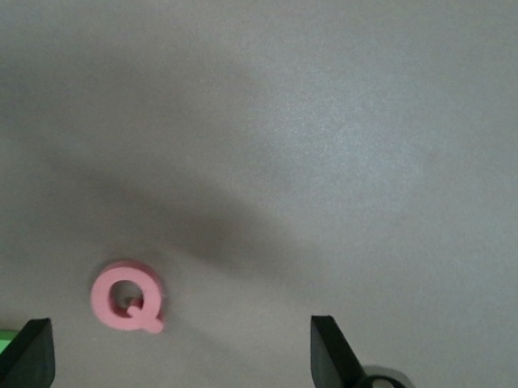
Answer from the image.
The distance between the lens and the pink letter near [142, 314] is 206 millimetres.
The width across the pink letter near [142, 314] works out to 33 millimetres.
